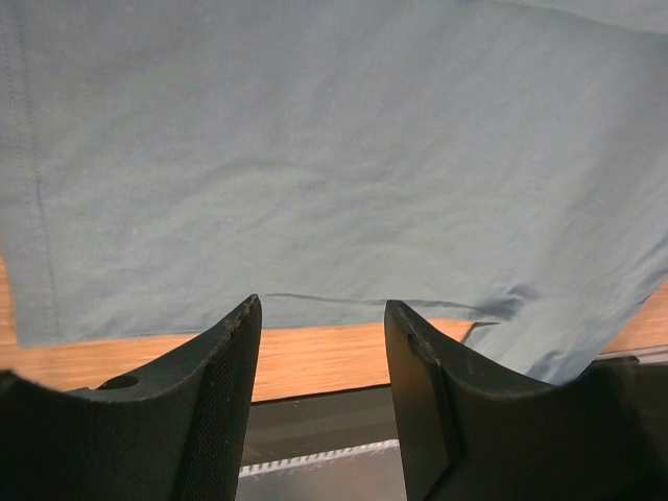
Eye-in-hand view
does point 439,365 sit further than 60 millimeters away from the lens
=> Yes
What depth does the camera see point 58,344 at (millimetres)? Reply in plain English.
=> Roughly 278 millimeters.
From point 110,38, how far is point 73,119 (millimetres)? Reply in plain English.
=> 44 millimeters or so.
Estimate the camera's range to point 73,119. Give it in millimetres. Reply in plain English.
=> About 201 millimeters.
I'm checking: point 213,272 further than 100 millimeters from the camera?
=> Yes
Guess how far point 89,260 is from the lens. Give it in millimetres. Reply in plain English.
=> Approximately 248 millimeters.
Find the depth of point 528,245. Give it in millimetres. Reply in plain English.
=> Its depth is about 370 millimeters.
